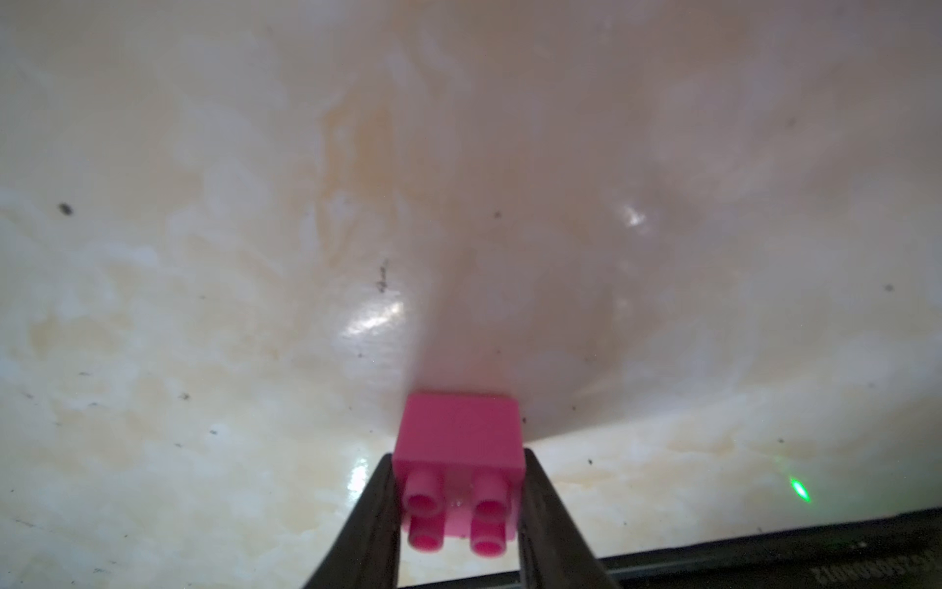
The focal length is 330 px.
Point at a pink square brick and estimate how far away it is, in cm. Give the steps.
Position in the image: (459, 467)
Endpoints: (394, 471), (523, 477)
Span in pixels = √((523 - 394)² + (477 - 471)²) = 129 px
Actual span ≈ 3.1 cm
Depth = focal length · actual span / span in pixels = 330 · 3.1 / 129 = 7.9 cm
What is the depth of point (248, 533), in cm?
14.4
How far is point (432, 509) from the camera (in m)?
0.078
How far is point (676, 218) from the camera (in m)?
0.074
